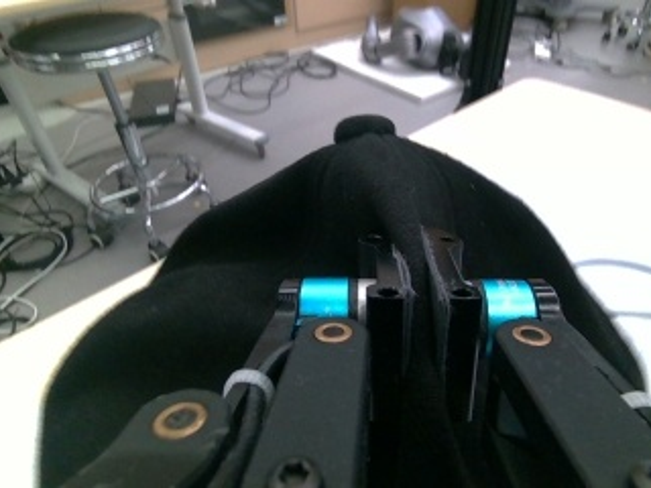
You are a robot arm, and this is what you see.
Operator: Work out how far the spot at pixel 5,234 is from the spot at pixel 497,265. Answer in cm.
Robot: 158.1 cm
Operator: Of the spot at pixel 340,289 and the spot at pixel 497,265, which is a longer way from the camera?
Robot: The spot at pixel 497,265
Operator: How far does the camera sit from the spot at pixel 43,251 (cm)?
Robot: 131.6 cm
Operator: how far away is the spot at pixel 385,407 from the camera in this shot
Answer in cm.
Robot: 8.2 cm
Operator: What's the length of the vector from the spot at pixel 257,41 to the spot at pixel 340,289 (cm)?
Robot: 268.4 cm
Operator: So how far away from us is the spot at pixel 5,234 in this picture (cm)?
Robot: 137.0 cm
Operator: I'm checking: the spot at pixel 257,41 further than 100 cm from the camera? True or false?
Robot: True
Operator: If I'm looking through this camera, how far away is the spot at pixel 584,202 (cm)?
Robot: 34.2 cm
